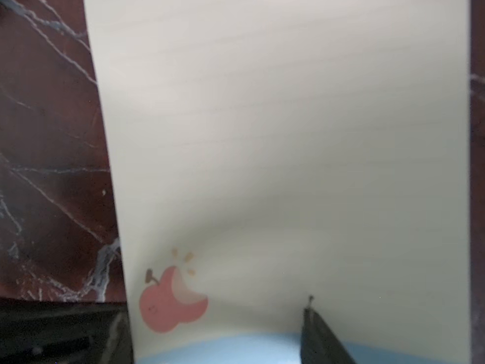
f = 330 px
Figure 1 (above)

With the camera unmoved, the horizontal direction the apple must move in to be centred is right.
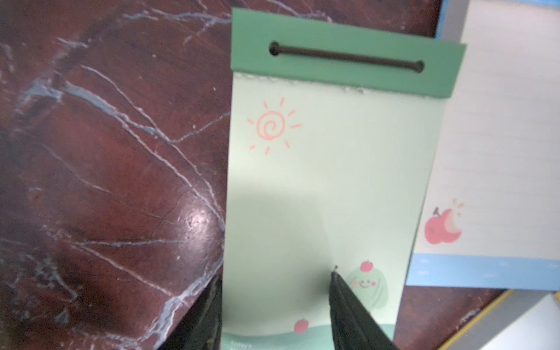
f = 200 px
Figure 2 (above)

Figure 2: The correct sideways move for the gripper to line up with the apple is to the right.
